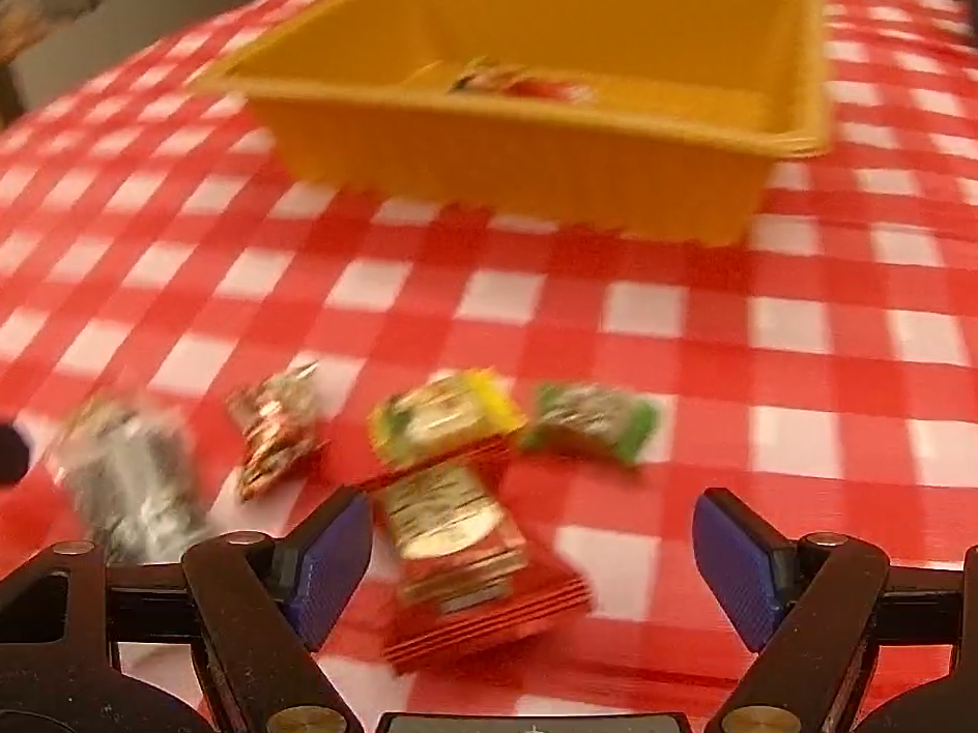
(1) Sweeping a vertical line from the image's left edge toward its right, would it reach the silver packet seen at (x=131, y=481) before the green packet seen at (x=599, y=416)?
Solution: Yes
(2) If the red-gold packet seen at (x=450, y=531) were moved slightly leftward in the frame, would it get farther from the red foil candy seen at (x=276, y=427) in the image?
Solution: No
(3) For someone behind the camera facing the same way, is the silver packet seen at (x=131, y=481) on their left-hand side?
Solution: Yes
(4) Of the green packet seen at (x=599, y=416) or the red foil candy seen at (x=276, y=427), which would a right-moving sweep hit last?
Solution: The green packet
